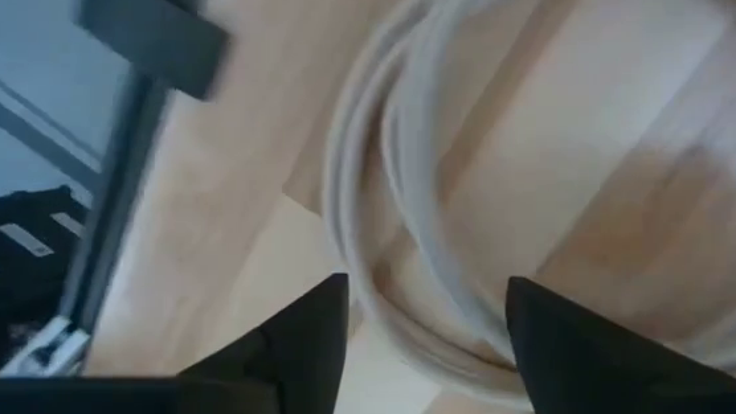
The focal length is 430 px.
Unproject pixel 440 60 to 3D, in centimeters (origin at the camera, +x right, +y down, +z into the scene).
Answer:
(2.2, -4.4, 12.9)

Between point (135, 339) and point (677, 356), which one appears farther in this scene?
point (135, 339)

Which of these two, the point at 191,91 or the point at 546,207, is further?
the point at 191,91

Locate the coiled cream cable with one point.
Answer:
(414,230)

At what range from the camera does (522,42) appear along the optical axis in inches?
4.88

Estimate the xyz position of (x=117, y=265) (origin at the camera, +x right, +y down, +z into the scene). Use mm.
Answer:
(-112, 26, 197)

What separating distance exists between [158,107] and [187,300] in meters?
0.080

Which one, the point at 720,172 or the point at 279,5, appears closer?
the point at 720,172

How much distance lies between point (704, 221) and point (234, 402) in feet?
0.435

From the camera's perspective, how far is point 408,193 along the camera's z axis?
134 mm

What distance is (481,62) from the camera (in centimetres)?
12.9

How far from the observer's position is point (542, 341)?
8.3 centimetres

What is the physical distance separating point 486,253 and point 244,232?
0.092m

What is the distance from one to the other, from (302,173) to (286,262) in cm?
3.6

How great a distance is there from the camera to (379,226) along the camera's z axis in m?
0.151

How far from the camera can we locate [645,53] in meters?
0.114

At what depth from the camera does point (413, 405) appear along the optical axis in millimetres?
162

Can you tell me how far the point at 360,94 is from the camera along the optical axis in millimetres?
143
